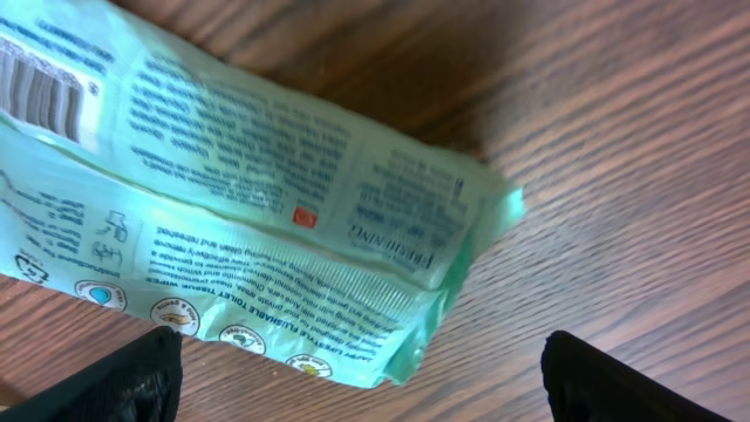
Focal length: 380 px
My fingers reach the green wipes packet @ (270, 222) once I move 24 mm left, 31 mm up and 8 mm forward.
